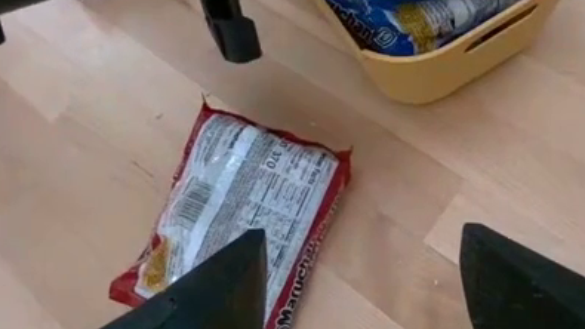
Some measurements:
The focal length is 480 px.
Q1. how far is the spot at pixel x=504, y=196 from the spot at pixel x=354, y=58 in real life
A1. ~0.143 m

Q2. The spot at pixel x=339, y=39 is it farther from camera than the spot at pixel x=520, y=98?
A2. Yes

Q3. Which one's nearer, the spot at pixel x=302, y=126 or the spot at pixel x=504, y=196?
A3. The spot at pixel x=504, y=196

Q4. Of the spot at pixel x=354, y=58 and the spot at pixel x=270, y=248, which has the smaller depth?
A4. The spot at pixel x=270, y=248

Q5. Distance, the spot at pixel x=270, y=248 to the spot at pixel x=339, y=39?
A5. ~0.169 m

